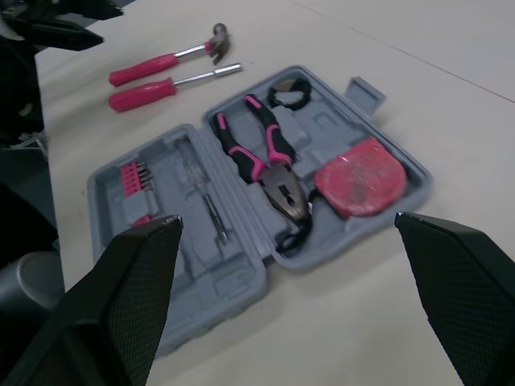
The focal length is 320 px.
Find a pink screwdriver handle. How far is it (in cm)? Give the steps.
Location: (163, 62)
Edge pixels: (109, 81), (176, 57)
Apparent span = √((176 - 109)² + (81 - 57)²) = 71 px
Physical span ≈ 10.1 cm
Depth = focal length × physical span / apparent span = 320 × 10.1 / 71 = 45.5 cm
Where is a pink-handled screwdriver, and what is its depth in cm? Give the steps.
Location: (140, 96)
Edge pixels: (109, 105), (242, 65)
Apparent span = √((242 - 109)² + (105 - 65)²) = 139 px
Physical span ≈ 17.3 cm
Depth = focal length × physical span / apparent span = 320 × 17.3 / 139 = 39.8 cm
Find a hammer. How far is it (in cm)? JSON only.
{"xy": [215, 47], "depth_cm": 41.5}
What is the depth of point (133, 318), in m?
0.065
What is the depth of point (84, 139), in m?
0.392
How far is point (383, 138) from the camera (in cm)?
24.3
